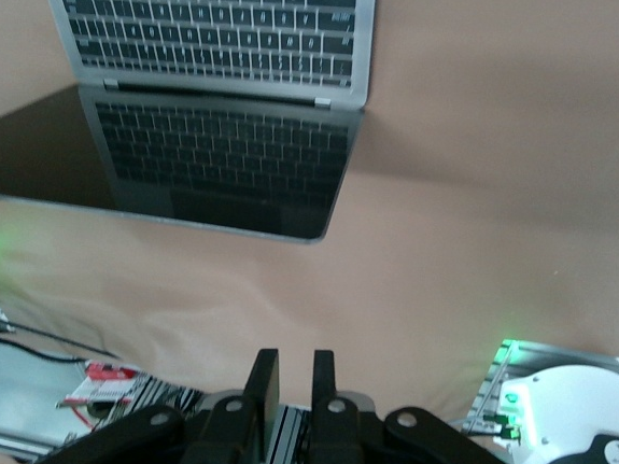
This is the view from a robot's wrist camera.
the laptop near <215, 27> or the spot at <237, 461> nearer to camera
spot at <237, 461>
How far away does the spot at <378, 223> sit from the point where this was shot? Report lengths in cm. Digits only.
47
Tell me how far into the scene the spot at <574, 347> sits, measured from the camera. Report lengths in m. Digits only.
0.51
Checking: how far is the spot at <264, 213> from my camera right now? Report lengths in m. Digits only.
0.25
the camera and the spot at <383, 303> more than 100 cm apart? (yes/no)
No
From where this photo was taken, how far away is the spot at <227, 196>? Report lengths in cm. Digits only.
26
